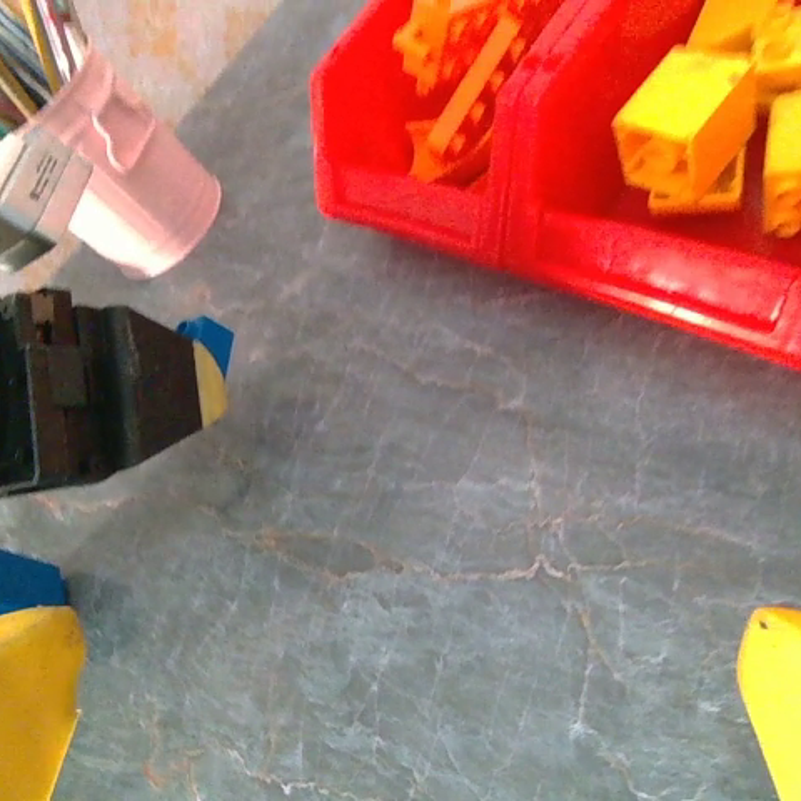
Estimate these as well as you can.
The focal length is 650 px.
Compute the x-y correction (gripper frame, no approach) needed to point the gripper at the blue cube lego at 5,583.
Left by 18.7 cm; down by 13.6 cm
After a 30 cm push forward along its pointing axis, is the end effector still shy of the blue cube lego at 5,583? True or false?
False
